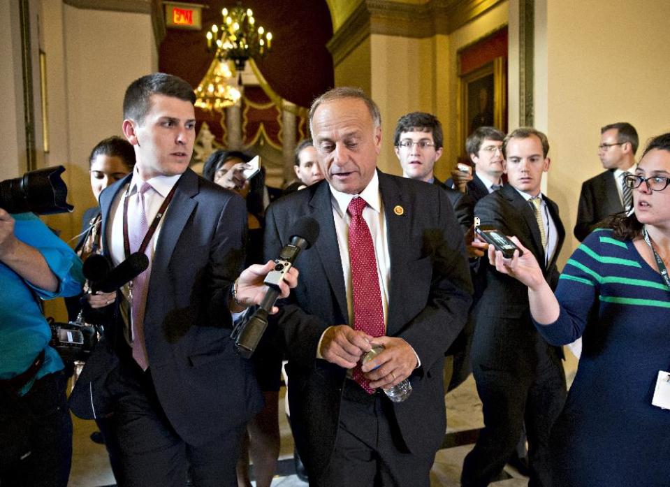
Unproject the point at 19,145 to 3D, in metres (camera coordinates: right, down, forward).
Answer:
(-2.26, -0.70, 3.89)

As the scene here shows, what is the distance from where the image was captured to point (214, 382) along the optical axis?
5.80 feet

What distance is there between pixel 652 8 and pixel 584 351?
4.66 meters

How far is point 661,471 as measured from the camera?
1633mm

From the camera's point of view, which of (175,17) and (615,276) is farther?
(175,17)

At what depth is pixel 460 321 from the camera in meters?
1.76

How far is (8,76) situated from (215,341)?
308cm

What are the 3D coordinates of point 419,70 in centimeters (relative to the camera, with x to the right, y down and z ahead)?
(120, -245, 768)

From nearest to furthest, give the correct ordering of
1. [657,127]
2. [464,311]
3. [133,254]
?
[133,254] < [464,311] < [657,127]

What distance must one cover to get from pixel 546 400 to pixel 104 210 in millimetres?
2113

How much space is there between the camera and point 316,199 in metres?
1.77

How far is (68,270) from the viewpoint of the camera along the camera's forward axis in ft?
5.54

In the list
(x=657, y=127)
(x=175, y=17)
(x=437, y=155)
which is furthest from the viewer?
(x=175, y=17)

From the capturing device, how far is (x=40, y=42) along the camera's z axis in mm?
5180

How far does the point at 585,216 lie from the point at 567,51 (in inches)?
63.1

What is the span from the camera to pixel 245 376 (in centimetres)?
185

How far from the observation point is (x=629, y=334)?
5.46 feet

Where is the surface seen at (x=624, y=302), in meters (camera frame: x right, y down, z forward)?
(0.90, 0.18, 1.68)

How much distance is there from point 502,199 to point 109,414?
6.30 feet

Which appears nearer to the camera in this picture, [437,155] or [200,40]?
[437,155]

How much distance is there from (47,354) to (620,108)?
5132mm

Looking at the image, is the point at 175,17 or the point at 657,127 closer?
the point at 657,127

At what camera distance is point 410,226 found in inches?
68.4
